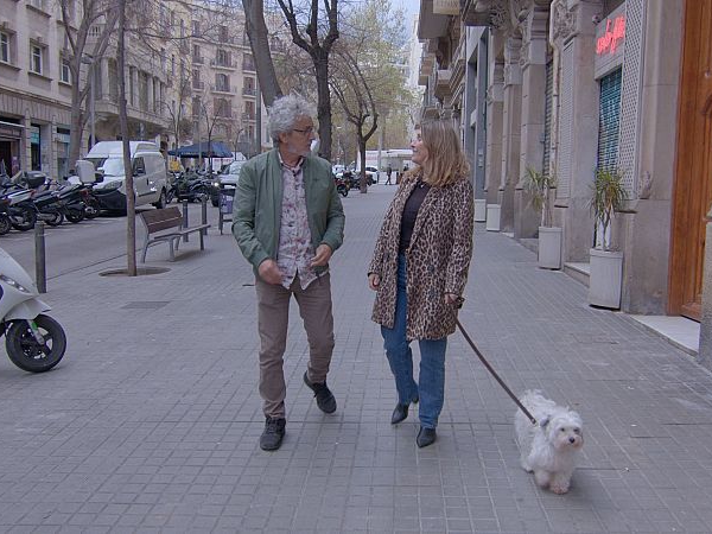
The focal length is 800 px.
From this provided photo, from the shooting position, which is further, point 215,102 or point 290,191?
point 215,102

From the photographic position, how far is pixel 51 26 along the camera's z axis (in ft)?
121

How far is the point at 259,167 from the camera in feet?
14.3

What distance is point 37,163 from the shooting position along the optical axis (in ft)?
123

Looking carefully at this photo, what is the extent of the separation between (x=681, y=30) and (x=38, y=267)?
776 cm

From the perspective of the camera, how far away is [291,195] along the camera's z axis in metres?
4.36

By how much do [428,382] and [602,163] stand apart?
730 centimetres

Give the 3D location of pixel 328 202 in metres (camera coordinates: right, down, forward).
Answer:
(-0.16, -0.36, 4.42)

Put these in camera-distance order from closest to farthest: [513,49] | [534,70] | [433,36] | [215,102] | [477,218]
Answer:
[534,70], [513,49], [477,218], [433,36], [215,102]

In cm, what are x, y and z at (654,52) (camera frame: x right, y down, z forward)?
(288, -207, 774)

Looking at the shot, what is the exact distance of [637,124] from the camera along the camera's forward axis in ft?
26.4

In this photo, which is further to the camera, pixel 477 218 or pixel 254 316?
pixel 477 218

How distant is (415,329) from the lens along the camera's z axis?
4298 mm

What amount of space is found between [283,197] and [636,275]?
15.8 ft

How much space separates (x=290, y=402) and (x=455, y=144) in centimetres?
214

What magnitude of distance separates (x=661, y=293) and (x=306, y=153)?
16.3 ft

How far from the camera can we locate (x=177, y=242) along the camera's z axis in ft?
46.9

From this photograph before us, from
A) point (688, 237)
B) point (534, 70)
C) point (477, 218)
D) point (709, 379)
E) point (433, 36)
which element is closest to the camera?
point (709, 379)

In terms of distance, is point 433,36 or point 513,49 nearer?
point 513,49

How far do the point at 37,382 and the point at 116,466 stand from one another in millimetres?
1958

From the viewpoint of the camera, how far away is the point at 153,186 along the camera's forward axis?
1069 inches

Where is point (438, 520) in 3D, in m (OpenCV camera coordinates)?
(0.37, 1.14, 3.58)

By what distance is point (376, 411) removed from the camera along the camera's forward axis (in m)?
5.13
